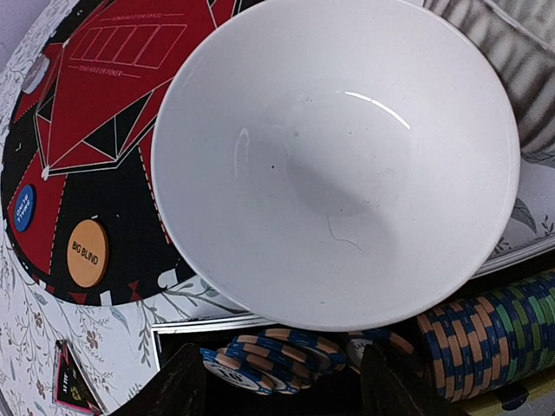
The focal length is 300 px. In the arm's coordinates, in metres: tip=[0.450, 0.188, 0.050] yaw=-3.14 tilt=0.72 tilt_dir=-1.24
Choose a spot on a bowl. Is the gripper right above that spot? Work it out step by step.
Bowl: pixel (336, 159)
Spot straight below the gripper: (286, 354)
Offset right in the picture ≈ 0.020 m
Offset up in the picture ≈ 0.080 m
Picture right, in the arm's axes = (cos(yaw), sin(yaw)) = (cos(-3.14), sin(-3.14)) = (-1.000, -0.002)
Picture up, in the arm's axes = (-sin(yaw), cos(yaw)) = (0.002, -1.000)
Move = offset right × picture right + offset up × picture up = 0.020 × (-1.000, -0.002) + 0.080 × (0.002, -1.000) = (-0.020, -0.080) m
Target = tip + move = (0.450, 0.188) + (-0.020, -0.080) = (0.430, 0.108) m
Length of the move = √((-0.020)² + (-0.080)²) = 0.082 m
Lined up (within 0.02 m)? 0.082 ≥ 0.02, so no
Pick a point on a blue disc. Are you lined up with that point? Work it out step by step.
Blue disc: pixel (23, 211)
Spot straight below the gripper: (286, 354)
Offset right in the picture ≈ -0.277 m
Offset up in the picture ≈ 0.081 m
Picture right, in the arm's axes = (cos(yaw), sin(yaw)) = (cos(-3.14), sin(-3.14)) = (-1.000, -0.002)
Picture up, in the arm's axes = (-sin(yaw), cos(yaw)) = (0.002, -1.000)
Move = offset right × picture right + offset up × picture up = -0.277 × (-1.000, -0.002) + 0.081 × (0.002, -1.000) = (0.277, -0.080) m
Target = tip + move = (0.450, 0.188) + (0.277, -0.080) = (0.727, 0.108) m
Length of the move = √(0.277² + (-0.080)²) = 0.288 m
Lined up (within 0.02 m)? 0.288 ≥ 0.02, so no
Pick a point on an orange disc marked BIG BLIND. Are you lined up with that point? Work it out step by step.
Orange disc marked BIG BLIND: pixel (88, 246)
Spot straight below the gripper: (286, 354)
Offset right in the picture ≈ -0.150 m
Offset up in the picture ≈ 0.046 m
Picture right, in the arm's axes = (cos(yaw), sin(yaw)) = (cos(-3.14), sin(-3.14)) = (-1.000, -0.002)
Picture up, in the arm's axes = (-sin(yaw), cos(yaw)) = (0.002, -1.000)
Move = offset right × picture right + offset up × picture up = -0.150 × (-1.000, -0.002) + 0.046 × (0.002, -1.000) = (0.150, -0.046) m
Target = tip + move = (0.450, 0.188) + (0.150, -0.046) = (0.600, 0.142) m
Length of the move = √(0.150² + (-0.046)²) = 0.157 m
Lined up (within 0.02 m)? 0.157 ≥ 0.02, so no
